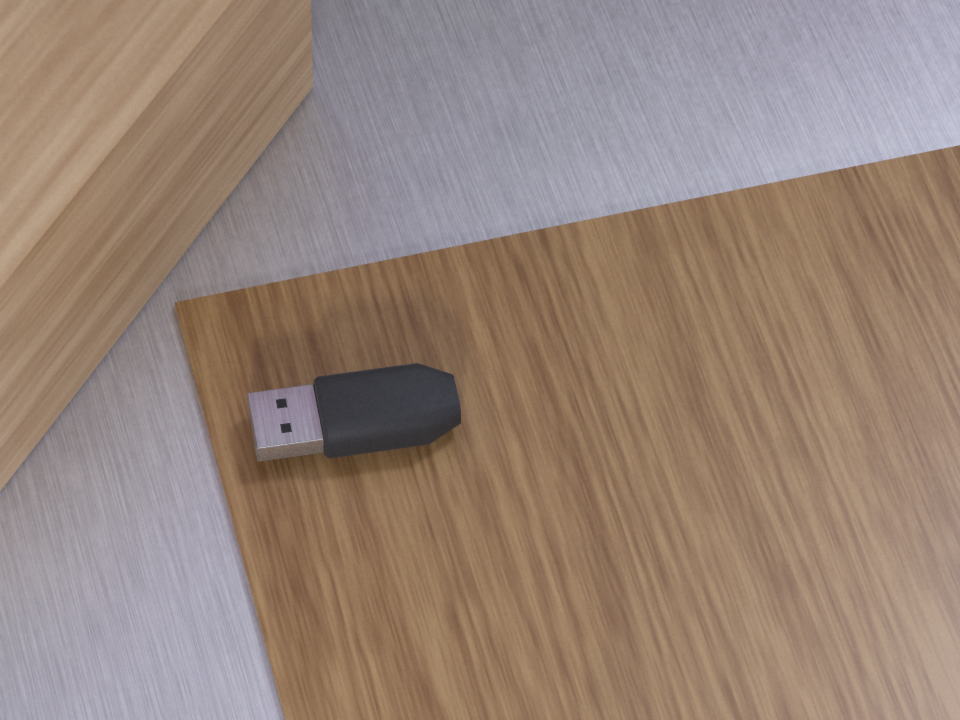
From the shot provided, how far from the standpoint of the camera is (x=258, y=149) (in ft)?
2.035

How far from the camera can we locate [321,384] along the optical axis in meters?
0.580

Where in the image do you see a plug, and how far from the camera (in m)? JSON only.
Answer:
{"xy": [355, 413], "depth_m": 0.577}

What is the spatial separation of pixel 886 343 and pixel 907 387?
0.010 meters

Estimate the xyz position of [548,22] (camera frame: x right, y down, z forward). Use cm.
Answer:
(1.3, -6.6, 64.4)

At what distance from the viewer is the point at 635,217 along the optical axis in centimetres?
61.5

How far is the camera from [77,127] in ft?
1.836

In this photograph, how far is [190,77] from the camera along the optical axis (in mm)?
575

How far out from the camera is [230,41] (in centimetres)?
58.5

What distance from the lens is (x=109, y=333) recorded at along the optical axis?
23.31 inches

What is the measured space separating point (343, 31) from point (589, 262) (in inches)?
2.88

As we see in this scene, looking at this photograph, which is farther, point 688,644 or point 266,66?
point 266,66

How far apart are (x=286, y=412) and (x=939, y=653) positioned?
0.396 feet

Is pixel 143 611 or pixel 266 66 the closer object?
pixel 143 611

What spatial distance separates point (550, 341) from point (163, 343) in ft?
0.230

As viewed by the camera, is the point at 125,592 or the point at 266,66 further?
the point at 266,66

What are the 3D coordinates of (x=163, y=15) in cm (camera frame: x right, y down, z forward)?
(-5.5, -6.0, 57.4)

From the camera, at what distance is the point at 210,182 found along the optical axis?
1.986 ft
